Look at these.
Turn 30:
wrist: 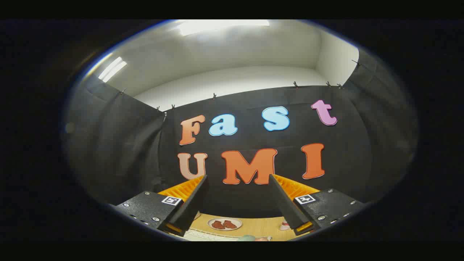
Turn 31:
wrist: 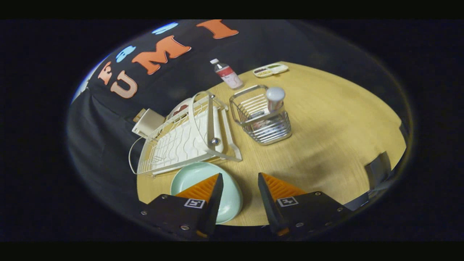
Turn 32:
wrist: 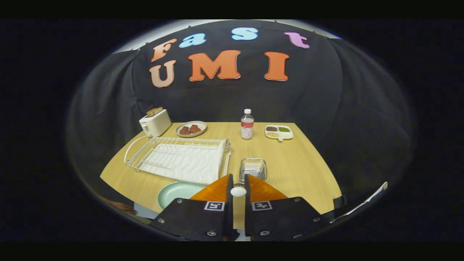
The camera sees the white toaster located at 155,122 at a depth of 24 in.
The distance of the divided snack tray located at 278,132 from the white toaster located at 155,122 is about 29 in.
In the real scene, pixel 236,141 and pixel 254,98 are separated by 14 in, point to point.
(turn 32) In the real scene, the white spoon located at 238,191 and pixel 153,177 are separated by 18 in, point to point.
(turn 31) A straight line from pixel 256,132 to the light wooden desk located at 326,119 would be 6 in long.
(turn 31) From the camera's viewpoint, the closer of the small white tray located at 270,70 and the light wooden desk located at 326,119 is the light wooden desk.
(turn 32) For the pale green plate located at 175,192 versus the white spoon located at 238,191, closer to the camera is the white spoon.
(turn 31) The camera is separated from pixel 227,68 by 15 in.
